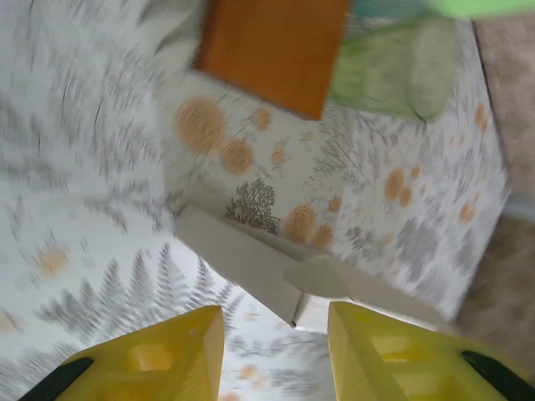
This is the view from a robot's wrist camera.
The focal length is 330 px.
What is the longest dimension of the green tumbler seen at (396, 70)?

4.1 inches

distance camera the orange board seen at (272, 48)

9.5 inches

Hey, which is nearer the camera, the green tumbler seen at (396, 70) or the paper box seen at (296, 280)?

the paper box

